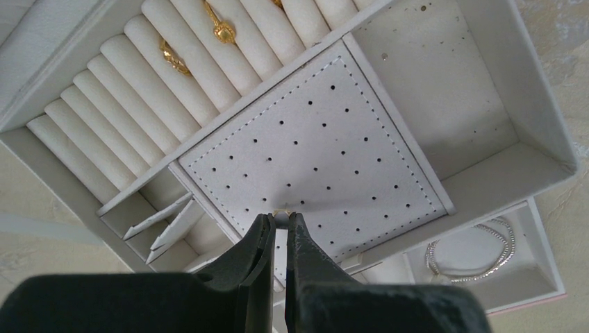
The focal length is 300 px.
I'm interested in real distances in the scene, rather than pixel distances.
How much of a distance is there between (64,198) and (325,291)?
7.34 inches

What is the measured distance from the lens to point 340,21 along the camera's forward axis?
0.124 metres

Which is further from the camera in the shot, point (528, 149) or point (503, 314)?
point (503, 314)

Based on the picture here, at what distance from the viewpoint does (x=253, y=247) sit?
96 millimetres

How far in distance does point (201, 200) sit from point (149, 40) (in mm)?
82

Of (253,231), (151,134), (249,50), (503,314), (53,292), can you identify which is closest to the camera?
(53,292)

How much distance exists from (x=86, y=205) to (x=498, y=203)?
0.214 m

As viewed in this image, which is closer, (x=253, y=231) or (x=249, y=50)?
(x=253, y=231)

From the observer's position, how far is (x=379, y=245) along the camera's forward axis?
0.516 ft

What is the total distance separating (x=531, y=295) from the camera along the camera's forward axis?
0.704 feet

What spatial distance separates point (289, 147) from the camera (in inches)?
5.70

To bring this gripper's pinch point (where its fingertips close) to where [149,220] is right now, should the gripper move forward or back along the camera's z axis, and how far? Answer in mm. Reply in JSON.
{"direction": "forward", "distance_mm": 24}

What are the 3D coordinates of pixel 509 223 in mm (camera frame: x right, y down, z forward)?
(154, 39, 216)

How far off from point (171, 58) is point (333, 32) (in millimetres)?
76

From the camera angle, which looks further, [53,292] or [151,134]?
[151,134]

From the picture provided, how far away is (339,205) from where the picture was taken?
153mm

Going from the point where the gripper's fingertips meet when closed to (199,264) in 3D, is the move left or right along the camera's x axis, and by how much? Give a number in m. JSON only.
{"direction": "left", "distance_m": 0.053}

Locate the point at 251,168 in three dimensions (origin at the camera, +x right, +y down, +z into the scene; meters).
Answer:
(-0.024, -0.001, 0.152)

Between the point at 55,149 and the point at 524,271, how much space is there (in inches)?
12.99

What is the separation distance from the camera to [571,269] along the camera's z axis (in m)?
0.233

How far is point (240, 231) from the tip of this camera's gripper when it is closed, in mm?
33

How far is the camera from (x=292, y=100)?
0.136 metres

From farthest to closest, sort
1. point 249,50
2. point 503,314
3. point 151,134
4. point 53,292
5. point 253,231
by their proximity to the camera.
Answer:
point 503,314 → point 151,134 → point 249,50 → point 253,231 → point 53,292

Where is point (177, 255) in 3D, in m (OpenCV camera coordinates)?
(-0.084, 0.059, 0.205)

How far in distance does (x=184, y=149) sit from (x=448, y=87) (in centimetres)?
13.9

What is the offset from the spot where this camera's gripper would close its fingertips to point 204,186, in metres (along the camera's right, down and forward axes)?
(-0.043, -0.016, 0.011)

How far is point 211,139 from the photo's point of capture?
0.149 meters
